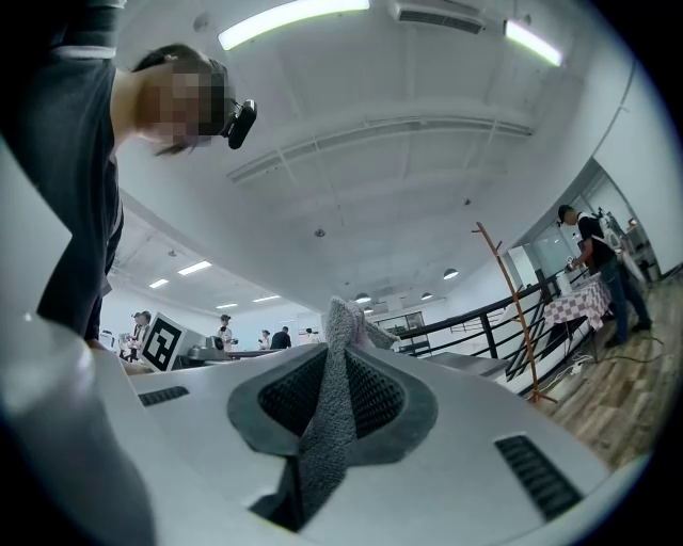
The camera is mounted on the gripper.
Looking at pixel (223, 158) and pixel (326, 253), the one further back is pixel (326, 253).
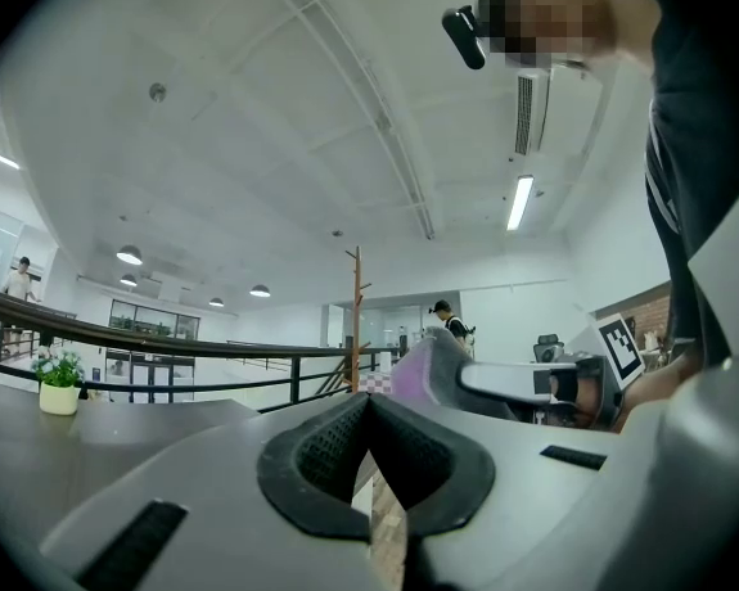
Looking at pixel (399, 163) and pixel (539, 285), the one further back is pixel (539, 285).
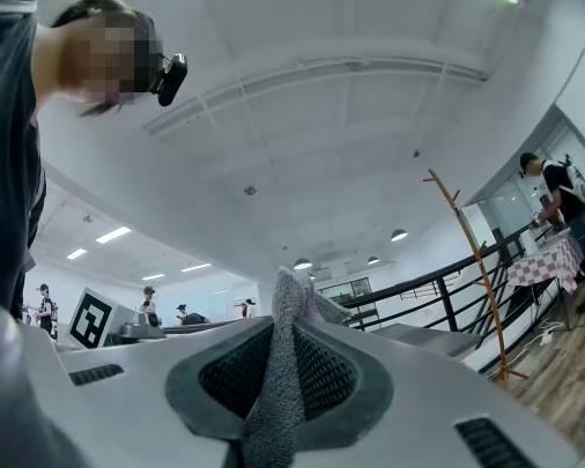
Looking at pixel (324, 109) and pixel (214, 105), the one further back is pixel (324, 109).
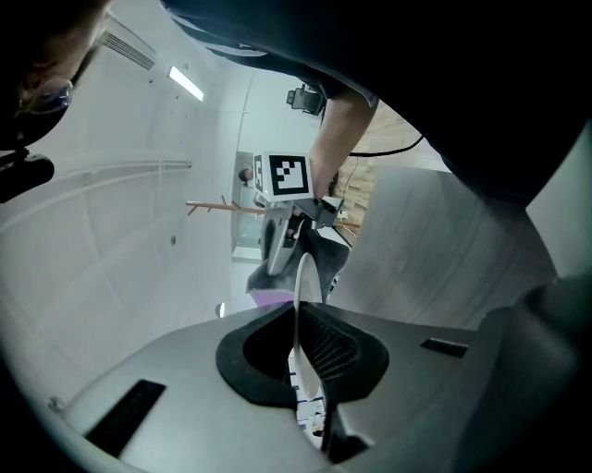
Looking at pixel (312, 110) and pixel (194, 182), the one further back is pixel (194, 182).
